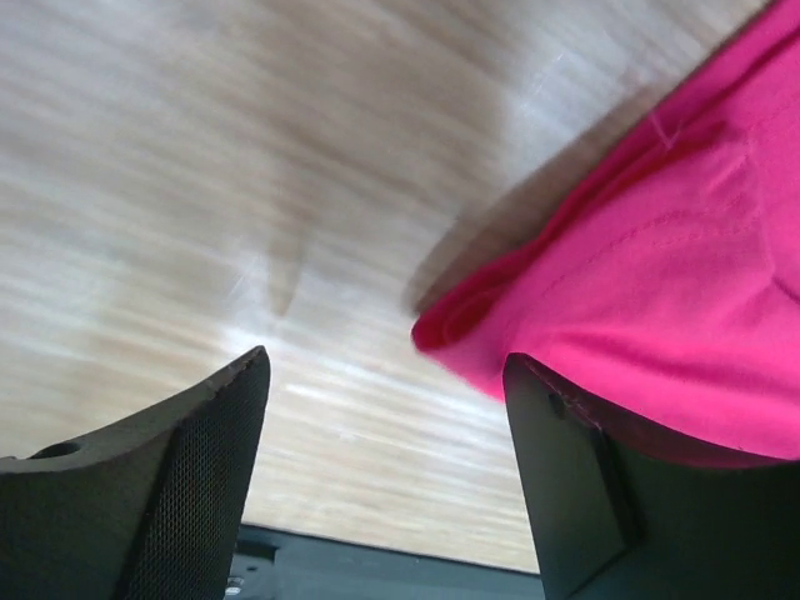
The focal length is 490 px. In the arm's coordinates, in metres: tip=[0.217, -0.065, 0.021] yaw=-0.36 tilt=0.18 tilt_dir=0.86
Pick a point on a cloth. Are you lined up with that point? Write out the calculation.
Cloth: pixel (654, 293)
Going straight down, the gripper lands at: (387, 331)
Error right in the image ≈ 0.078 m
Error up in the image ≈ 0.021 m
Image right, in the arm's axes = (cos(yaw), sin(yaw)) = (cos(-0.36), sin(-0.36)) = (0.936, -0.352)
Image up, in the arm's axes = (-sin(yaw), cos(yaw)) = (0.352, 0.936)
Move = error right · image right + error up · image up = 0.078 · (0.936, -0.352) + 0.021 · (0.352, 0.936) = (0.080, -0.008) m
New position = tip + move = (0.217, -0.065) + (0.080, -0.008) = (0.297, -0.073) m
Length of the move = √(0.080² + (-0.008)²) = 0.080 m
Lined up (within 0.02 m)? 0.080 ≥ 0.02, so no
